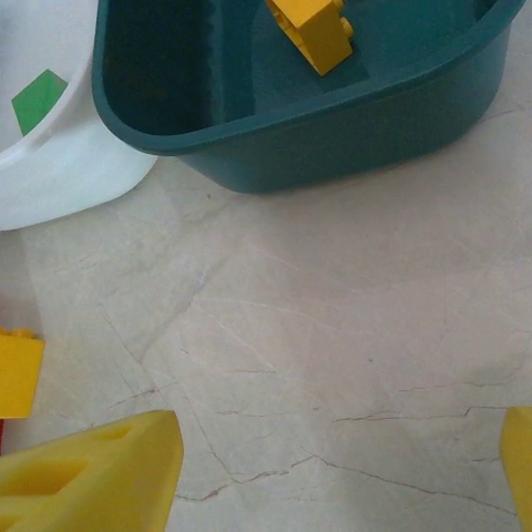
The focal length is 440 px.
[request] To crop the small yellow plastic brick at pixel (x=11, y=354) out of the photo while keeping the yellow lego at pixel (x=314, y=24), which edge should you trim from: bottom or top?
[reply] bottom
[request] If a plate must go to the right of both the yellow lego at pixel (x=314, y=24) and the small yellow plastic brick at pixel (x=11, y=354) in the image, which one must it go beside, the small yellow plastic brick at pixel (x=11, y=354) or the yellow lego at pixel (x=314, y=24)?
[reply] the yellow lego
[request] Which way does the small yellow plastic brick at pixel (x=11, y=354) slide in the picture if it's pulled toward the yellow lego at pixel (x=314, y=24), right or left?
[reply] right
